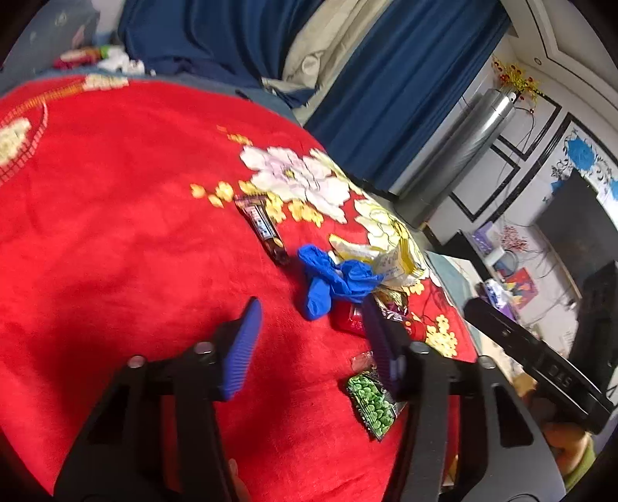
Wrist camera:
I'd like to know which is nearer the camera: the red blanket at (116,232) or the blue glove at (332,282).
the red blanket
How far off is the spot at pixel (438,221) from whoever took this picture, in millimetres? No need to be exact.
2347 mm
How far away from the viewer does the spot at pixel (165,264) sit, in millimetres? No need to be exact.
136 mm
